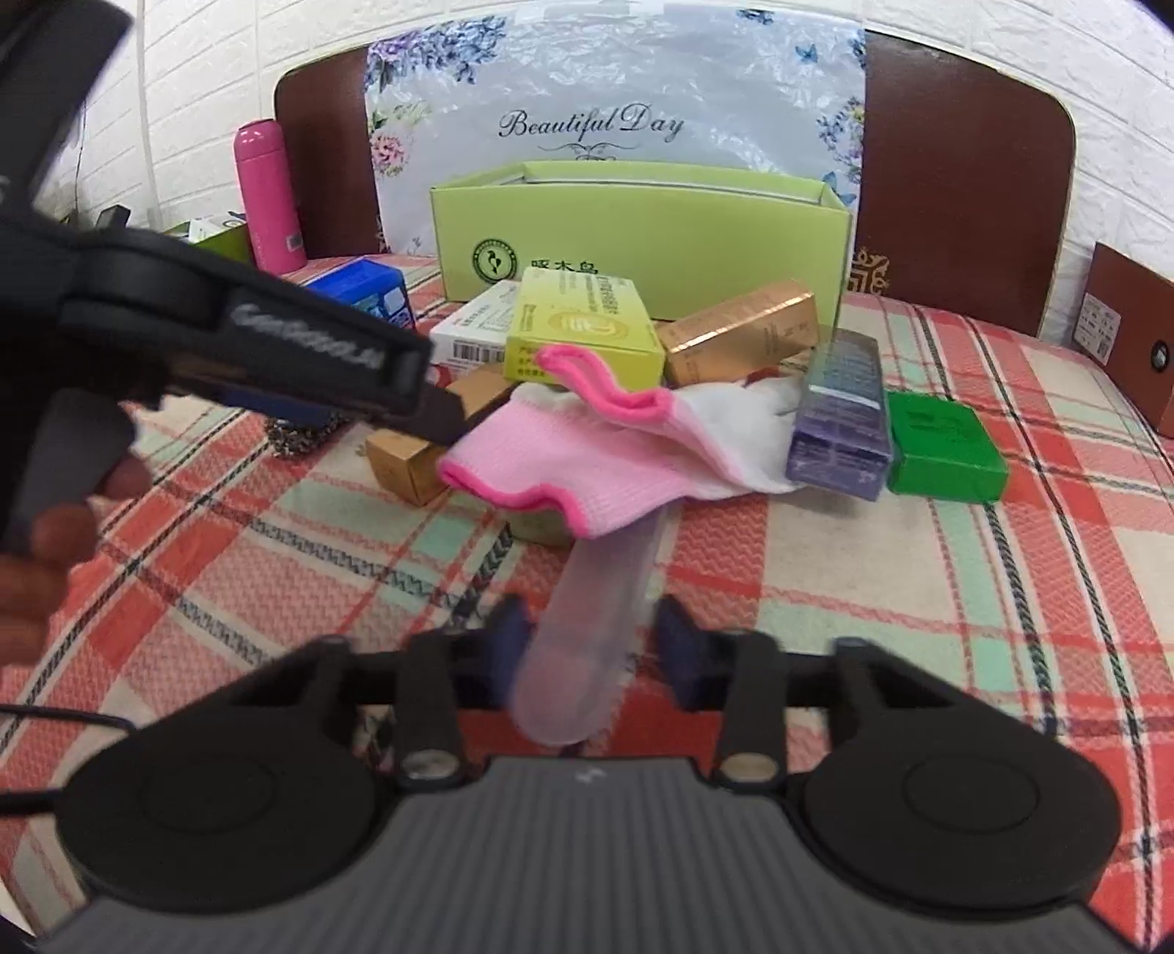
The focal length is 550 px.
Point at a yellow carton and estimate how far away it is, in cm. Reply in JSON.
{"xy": [596, 312], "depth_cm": 25.2}
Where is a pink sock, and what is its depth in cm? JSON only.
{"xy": [605, 455], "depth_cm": 18.0}
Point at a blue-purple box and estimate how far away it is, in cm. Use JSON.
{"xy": [841, 445], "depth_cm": 18.1}
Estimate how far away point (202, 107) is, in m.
0.509
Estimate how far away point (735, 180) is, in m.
0.404
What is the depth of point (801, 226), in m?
0.277
